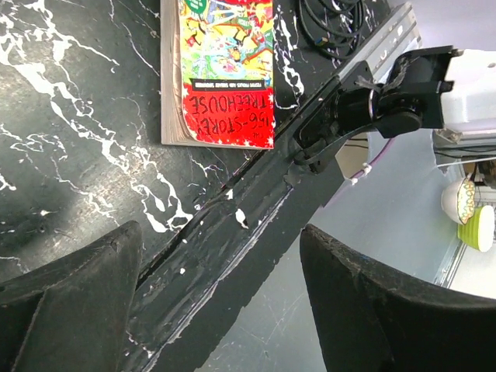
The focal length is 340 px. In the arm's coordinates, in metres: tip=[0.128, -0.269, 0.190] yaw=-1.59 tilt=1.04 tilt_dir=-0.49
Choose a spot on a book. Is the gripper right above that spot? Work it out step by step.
Book: pixel (216, 30)
Going straight down, the gripper lands at: (96, 208)
Error right in the image ≈ 0.103 m
Error up in the image ≈ 0.172 m
Image right, in the arm's axes = (cos(yaw), sin(yaw)) = (cos(-1.59), sin(-1.59)) = (-0.019, -1.000)
Image up, in the arm's axes = (-sin(yaw), cos(yaw)) = (1.000, -0.019)
Move = error right × image right + error up × image up = 0.103 × (-0.019, -1.000) + 0.172 × (1.000, -0.019) = (0.170, -0.106) m
Goal = tip + move = (0.128, -0.269) + (0.170, -0.106) = (0.298, -0.375) m
Length of the move = √(0.170² + (-0.106)²) = 0.200 m
Lined up (within 0.02 m)? 0.200 ≥ 0.02, so no
